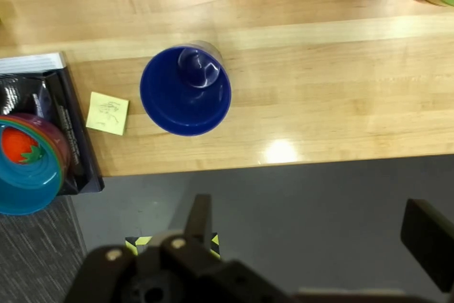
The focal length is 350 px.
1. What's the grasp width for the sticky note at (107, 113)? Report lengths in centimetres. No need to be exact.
5 centimetres
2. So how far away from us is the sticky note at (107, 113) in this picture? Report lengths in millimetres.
493 millimetres
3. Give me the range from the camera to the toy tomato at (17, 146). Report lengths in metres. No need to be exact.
0.39 metres
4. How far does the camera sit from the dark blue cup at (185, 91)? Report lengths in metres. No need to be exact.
0.46 metres
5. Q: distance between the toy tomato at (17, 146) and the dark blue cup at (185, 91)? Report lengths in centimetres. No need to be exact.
20 centimetres
